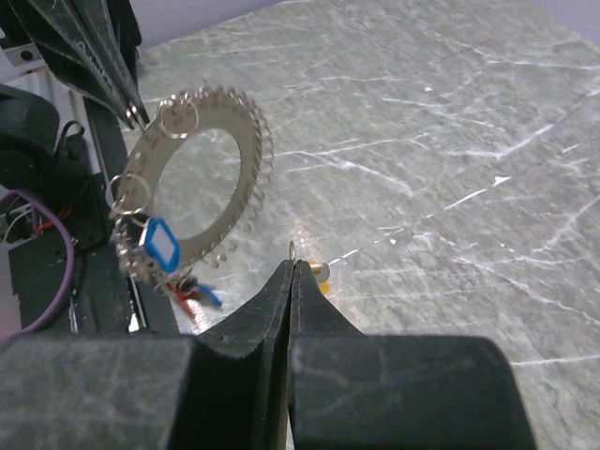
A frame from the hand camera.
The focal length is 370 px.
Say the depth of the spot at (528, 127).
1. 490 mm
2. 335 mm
1
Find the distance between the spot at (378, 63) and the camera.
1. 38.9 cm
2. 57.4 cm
2
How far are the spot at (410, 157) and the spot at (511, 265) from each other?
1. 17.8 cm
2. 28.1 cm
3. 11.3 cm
1
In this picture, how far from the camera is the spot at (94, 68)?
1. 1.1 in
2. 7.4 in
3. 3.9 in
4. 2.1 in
2
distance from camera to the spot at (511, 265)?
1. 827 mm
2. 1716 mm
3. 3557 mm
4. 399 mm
4
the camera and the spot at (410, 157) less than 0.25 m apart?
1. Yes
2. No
2
